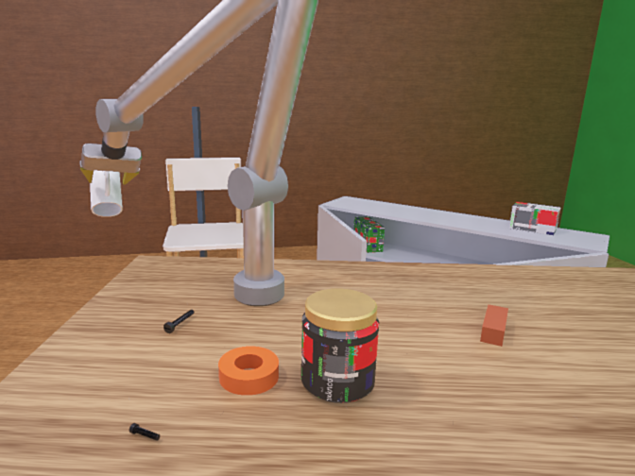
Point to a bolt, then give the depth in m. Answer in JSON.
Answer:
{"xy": [171, 326], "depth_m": 0.588}

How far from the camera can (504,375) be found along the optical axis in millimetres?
535

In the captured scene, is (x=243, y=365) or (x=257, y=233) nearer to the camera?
(x=243, y=365)

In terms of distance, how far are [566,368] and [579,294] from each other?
25.4 cm

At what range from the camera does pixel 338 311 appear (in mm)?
458

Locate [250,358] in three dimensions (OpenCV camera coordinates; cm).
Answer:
(-7.7, 13.9, 52.2)

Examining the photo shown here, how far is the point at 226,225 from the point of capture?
2681 millimetres

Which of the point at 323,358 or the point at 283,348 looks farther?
the point at 283,348

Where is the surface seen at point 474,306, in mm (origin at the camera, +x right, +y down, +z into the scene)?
(236, 104, 706)

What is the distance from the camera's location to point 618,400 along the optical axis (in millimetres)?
500

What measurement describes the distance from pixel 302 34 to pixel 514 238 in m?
1.08

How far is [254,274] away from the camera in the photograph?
0.68 meters

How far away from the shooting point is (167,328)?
59.4cm

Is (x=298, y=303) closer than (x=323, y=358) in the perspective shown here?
No

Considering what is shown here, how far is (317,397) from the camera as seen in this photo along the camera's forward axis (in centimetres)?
47.4

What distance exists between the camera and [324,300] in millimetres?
480

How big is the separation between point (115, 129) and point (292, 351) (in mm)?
552

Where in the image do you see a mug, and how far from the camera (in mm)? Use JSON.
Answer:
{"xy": [106, 193], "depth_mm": 987}

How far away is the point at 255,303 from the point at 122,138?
45.5 cm
